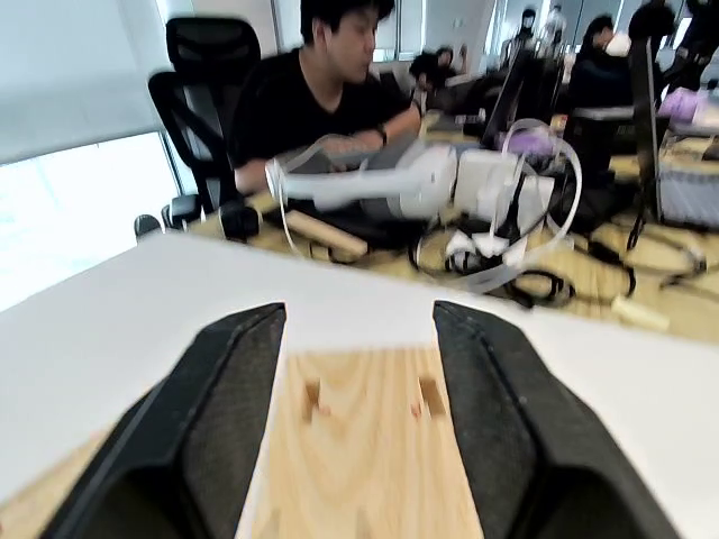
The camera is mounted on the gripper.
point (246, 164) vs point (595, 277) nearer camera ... Point (595, 277)
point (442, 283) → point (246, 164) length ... 76.9 cm
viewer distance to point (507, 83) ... 70.3 cm
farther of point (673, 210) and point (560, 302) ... Point (673, 210)
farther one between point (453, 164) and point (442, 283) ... Point (453, 164)
